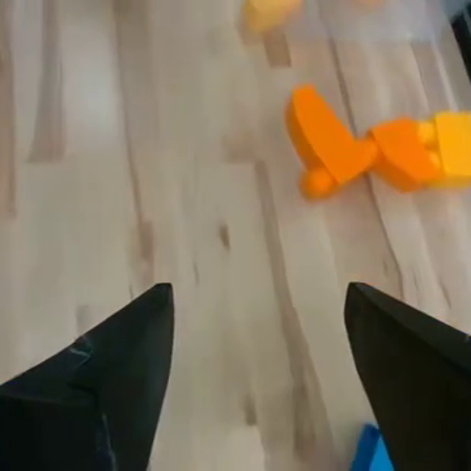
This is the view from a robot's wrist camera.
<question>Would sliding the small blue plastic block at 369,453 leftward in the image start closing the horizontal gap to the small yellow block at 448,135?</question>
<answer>No.</answer>
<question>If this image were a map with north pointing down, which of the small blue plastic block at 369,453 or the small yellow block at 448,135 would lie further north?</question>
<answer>The small blue plastic block.</answer>
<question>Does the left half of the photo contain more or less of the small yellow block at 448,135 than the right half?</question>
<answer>Less.</answer>
